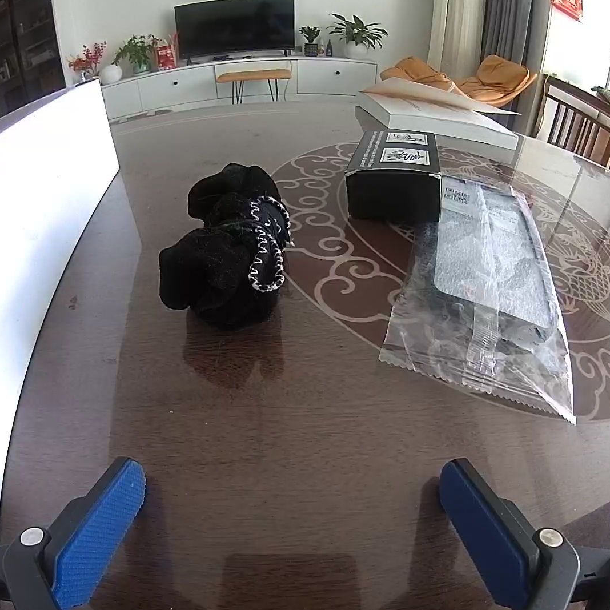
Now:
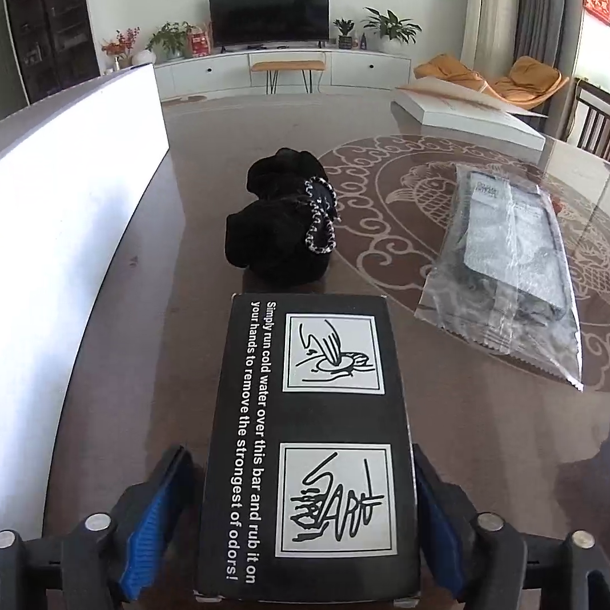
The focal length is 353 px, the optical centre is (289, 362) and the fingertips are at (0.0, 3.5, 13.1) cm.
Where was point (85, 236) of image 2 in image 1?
[22, 277]
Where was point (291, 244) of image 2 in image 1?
[234, 281]
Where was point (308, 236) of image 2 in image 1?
[251, 271]
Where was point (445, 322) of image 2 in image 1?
[417, 363]
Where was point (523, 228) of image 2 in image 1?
[499, 237]
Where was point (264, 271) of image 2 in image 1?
[206, 312]
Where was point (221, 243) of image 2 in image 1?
[158, 281]
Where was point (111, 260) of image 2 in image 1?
[51, 300]
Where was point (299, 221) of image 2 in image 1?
[242, 253]
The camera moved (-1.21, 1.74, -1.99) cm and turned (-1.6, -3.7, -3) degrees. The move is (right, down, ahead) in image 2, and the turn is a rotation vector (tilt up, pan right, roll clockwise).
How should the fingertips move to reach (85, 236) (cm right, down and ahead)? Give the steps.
Match in image 1: (22, 277)
Lens distortion: too large to triangulate
Depth by eye ≈ 16.3 cm
Right of the camera ≈ -11.3 cm
Down from the camera ≈ -7.0 cm
From the fingertips = (right, down, depth) - fingertips = (-11.3, -7.0, 16.3) - (0.0, 3.5, 13.1) = (-11.3, -10.5, 3.2) cm
Is that point where the fingertips would close? no
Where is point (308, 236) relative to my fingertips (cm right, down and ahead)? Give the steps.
Match in image 1: (251, 271)
Lens distortion: small
With the camera's turn undone = (251, 271) rotated by (1.6, 3.7, 3) degrees = (279, 260)
Disparity in x = 279 - 308 = -29 px
Pixels from centre = 279 - 289 = -10 px
Depth = (focal length * move right - pixels from centre * move ahead) / disparity = (353 * (-1.21) - (-10) * (-1.99)) / (-29) = (-427.13 - 19.9) / (-29) = -447.03 / (-29) = 15.4 cm
Right of the camera ≈ 0.9 cm
Down from the camera ≈ -5.7 cm
From the fingertips = (right, down, depth) - fingertips = (0.9, -5.7, 15.4) - (0.0, 3.5, 13.1) = (0.9, -9.2, 2.3) cm
Is that point where the fingertips would close? no
